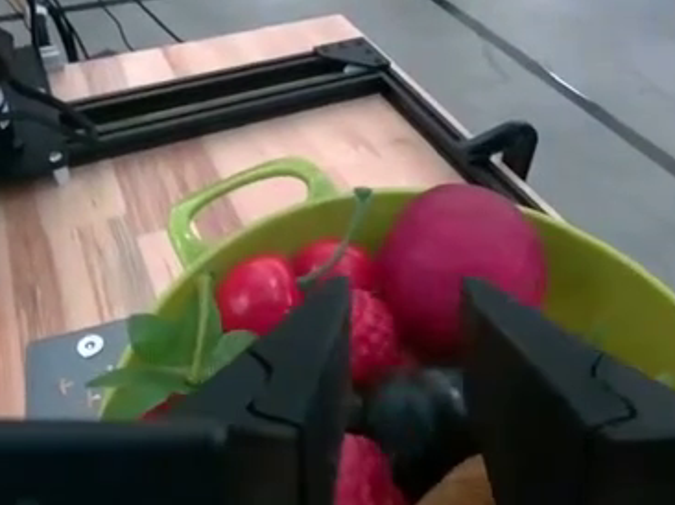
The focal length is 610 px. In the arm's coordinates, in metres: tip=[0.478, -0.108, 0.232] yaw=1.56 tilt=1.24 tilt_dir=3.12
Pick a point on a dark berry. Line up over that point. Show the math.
Dark berry: at (408, 413)
Going straight down, the gripper lands at: (395, 411)
Gap right in the image ≈ 0.002 m
Gap up in the image ≈ 0.000 m
Image right, in the arm's axes = (cos(yaw), sin(yaw)) = (cos(1.56), sin(1.56)) = (0.011, 1.000)
Image up, in the arm's axes = (-sin(yaw), cos(yaw)) = (-1.000, 0.011)
Move = gap right × image right + gap up × image up = 0.002 × (0.011, 1.000) + 0.000 × (-1.000, 0.011) = (0.000, 0.002) m
New position = tip + move = (0.478, -0.108) + (0.000, 0.002) = (0.478, -0.106) m
Length of the move = √(0.000² + 0.002²) = 0.002 m
Lined up already (within 0.02 m)? 0.002 < 0.02, so yes
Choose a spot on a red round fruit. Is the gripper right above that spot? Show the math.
Red round fruit: at (456, 262)
Going straight down, the gripper lands at: (395, 411)
Gap right in the image ≈ 0.016 m
Gap up in the image ≈ 0.034 m
Image right, in the arm's axes = (cos(yaw), sin(yaw)) = (cos(1.56), sin(1.56)) = (0.011, 1.000)
Image up, in the arm's axes = (-sin(yaw), cos(yaw)) = (-1.000, 0.011)
Move = gap right × image right + gap up × image up = 0.016 × (0.011, 1.000) + 0.034 × (-1.000, 0.011) = (-0.034, 0.016) m
New position = tip + move = (0.478, -0.108) + (-0.034, 0.016) = (0.444, -0.092) m
Length of the move = √((-0.034)² + 0.016²) = 0.038 m
Lined up (within 0.02 m)? 0.038 ≥ 0.02, so no
